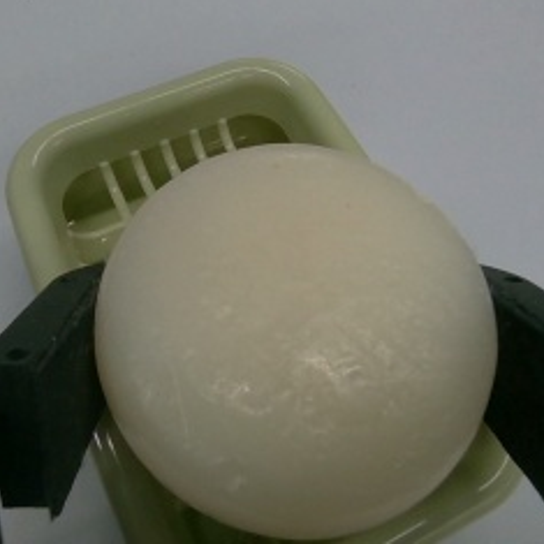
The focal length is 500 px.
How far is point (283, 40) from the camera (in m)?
0.18
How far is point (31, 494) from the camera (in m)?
0.07
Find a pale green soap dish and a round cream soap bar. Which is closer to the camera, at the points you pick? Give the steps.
Pale green soap dish: pixel (105, 156), depth ≈ 13.4 cm
Round cream soap bar: pixel (295, 318), depth ≈ 7.0 cm
Compare the depths: 7.0 < 13.4
Closer to the camera: round cream soap bar
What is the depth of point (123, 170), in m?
0.14
